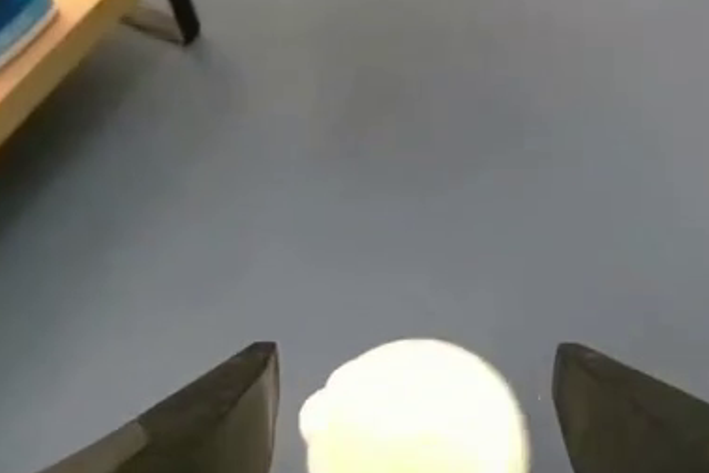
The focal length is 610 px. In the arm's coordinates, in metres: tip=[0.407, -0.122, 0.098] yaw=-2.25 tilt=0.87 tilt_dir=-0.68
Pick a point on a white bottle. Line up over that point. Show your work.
White bottle: at (415, 434)
Going straight down, the gripper lands at: (419, 368)
Gap right in the picture ≈ -0.001 m
Gap up in the picture ≈ -0.013 m
Picture right, in the arm's axes = (cos(yaw), sin(yaw)) = (cos(-2.25), sin(-2.25)) = (-0.628, -0.778)
Picture up, in the arm's axes = (-sin(yaw), cos(yaw)) = (0.778, -0.628)
Move = gap right * picture right + gap up * picture up = -0.001 * (-0.628, -0.778) + (-0.013) * (0.778, -0.628) = (-0.009, 0.009) m
Goal = tip + move = (0.407, -0.122) + (-0.009, 0.009) = (0.398, -0.113) m
Length of the move = sqrt((-0.009)^2 + 0.009^2) = 0.013 m
Lined up already (within 0.02 m)? 0.013 < 0.02, so yes
